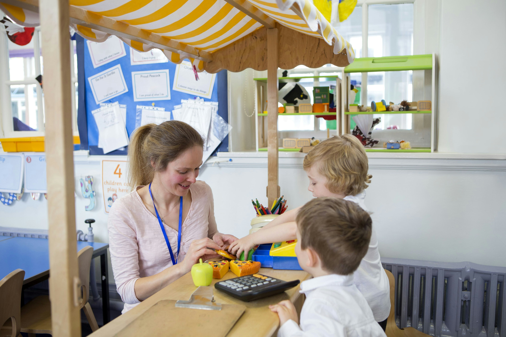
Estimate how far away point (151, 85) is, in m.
2.73
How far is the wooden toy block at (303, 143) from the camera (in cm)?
241.6
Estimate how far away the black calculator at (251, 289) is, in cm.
104.0
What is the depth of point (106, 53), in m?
2.83
